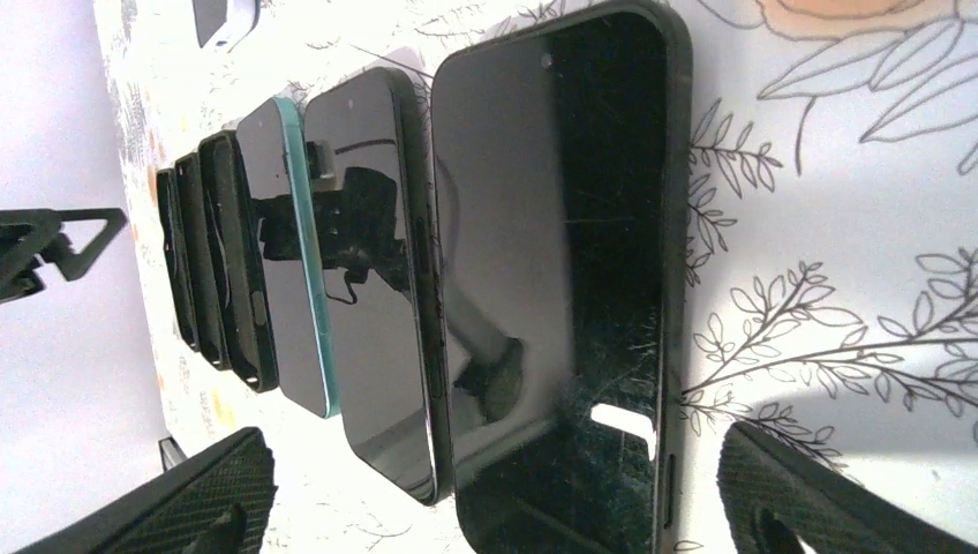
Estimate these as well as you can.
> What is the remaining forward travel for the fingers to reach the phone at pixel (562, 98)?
3.8 cm
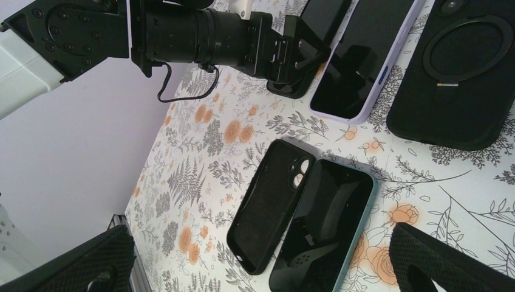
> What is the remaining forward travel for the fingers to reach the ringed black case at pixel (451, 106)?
12.1 cm
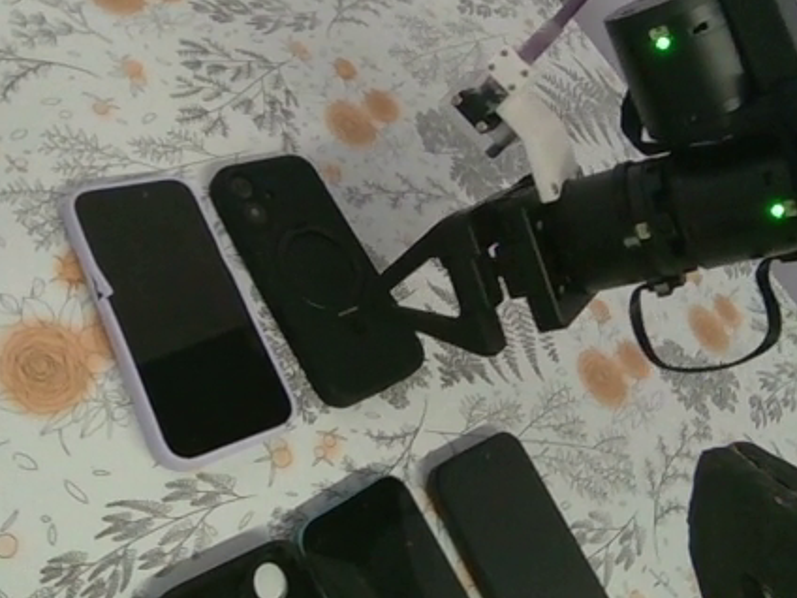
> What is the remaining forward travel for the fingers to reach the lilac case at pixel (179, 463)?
20.5 cm
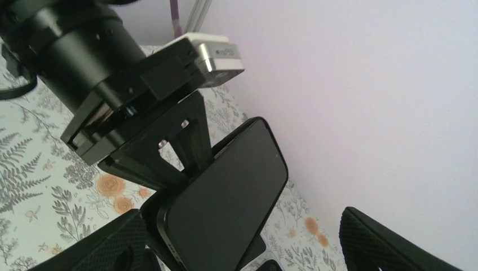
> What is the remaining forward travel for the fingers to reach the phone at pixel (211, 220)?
4.5 cm
